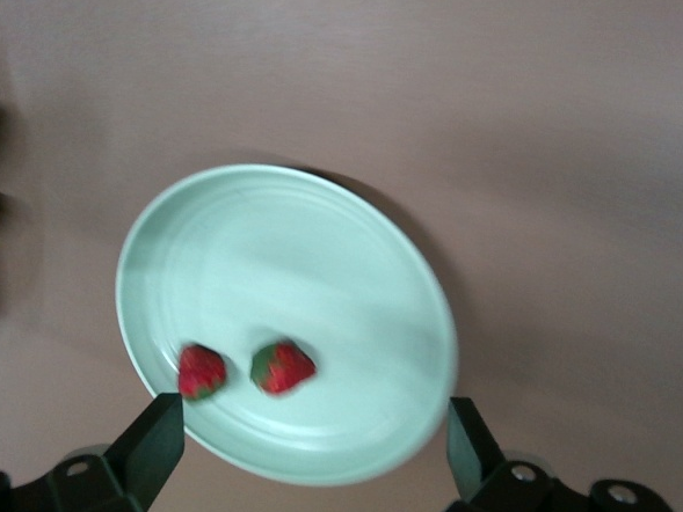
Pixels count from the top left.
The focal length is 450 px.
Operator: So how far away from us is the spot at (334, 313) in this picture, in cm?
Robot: 25.5 cm.
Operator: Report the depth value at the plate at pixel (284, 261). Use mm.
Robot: 253 mm.
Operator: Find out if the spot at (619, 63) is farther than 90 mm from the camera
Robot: Yes.
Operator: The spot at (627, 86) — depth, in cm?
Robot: 18.8 cm.
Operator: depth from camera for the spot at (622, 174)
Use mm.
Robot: 199 mm.
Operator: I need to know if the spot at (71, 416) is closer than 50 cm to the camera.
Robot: Yes.
